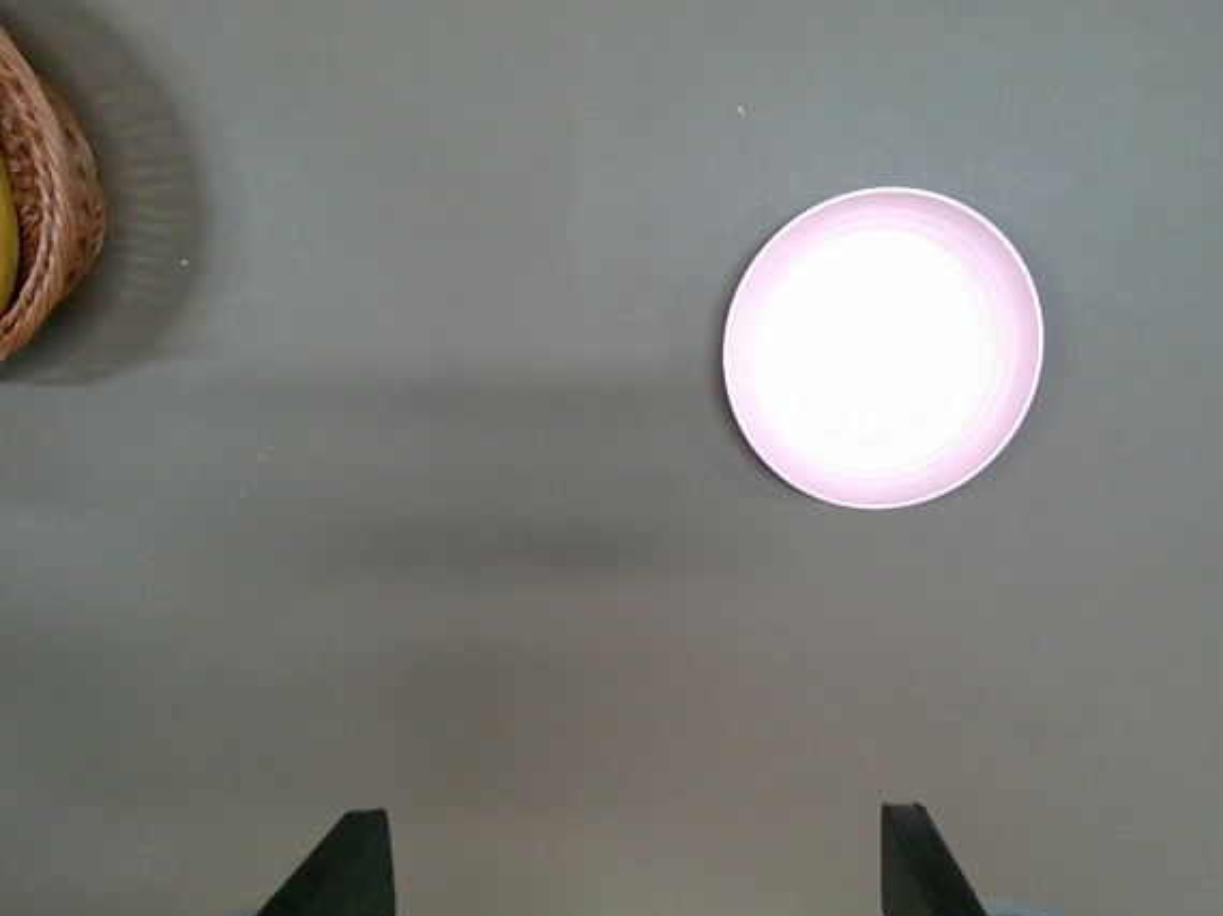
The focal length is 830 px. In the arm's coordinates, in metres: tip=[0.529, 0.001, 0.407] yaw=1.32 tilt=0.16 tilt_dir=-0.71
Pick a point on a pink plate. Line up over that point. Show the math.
Pink plate: pixel (885, 331)
Going straight down, the gripper lands at: (712, 451)
Gap right in the picture ≈ 0.110 m
Gap up in the picture ≈ 0.079 m
Picture right, in the arm's axes = (cos(yaw), sin(yaw)) = (cos(1.32), sin(1.32)) = (0.248, 0.969)
Picture up, in the arm's axes = (-sin(yaw), cos(yaw)) = (-0.969, 0.248)
Move = gap right × picture right + gap up × picture up = 0.110 × (0.248, 0.969) + 0.079 × (-0.969, 0.248) = (-0.049, 0.126) m
Target = tip + move = (0.529, 0.001) + (-0.049, 0.126) = (0.480, 0.127) m
Length of the move = √((-0.049)² + 0.126²) = 0.135 m
Lined up to begin with (within 0.02 m)? 0.135 ≥ 0.02, so no
